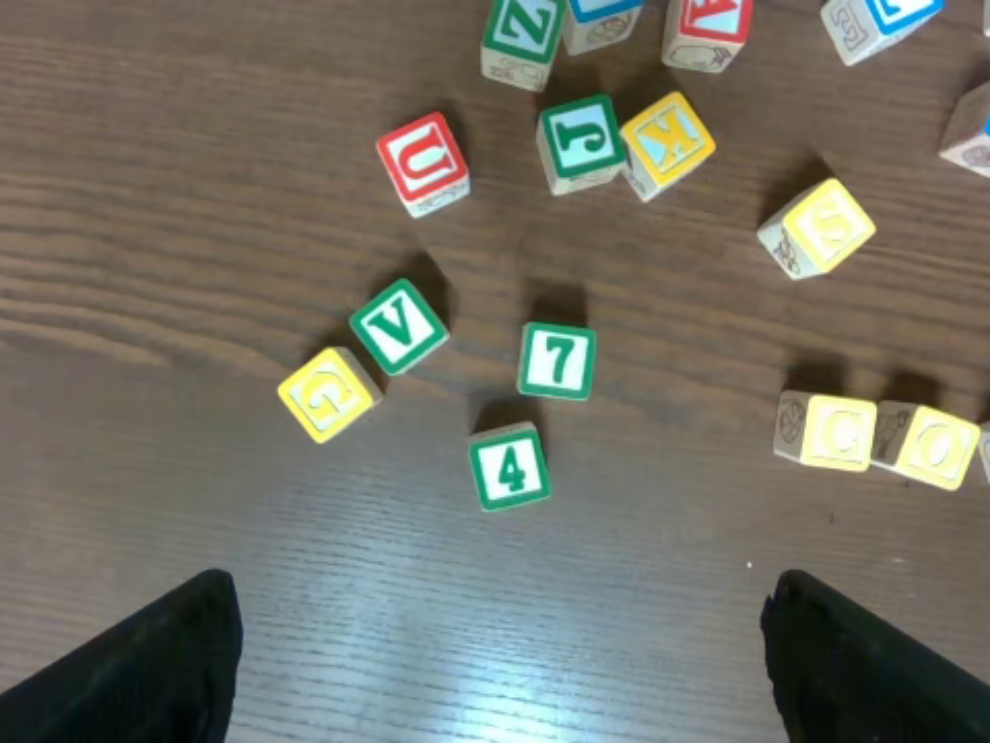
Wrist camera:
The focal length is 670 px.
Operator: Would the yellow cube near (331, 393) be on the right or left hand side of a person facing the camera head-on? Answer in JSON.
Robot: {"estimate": "right"}
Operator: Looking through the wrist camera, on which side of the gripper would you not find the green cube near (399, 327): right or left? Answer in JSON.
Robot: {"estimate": "right"}
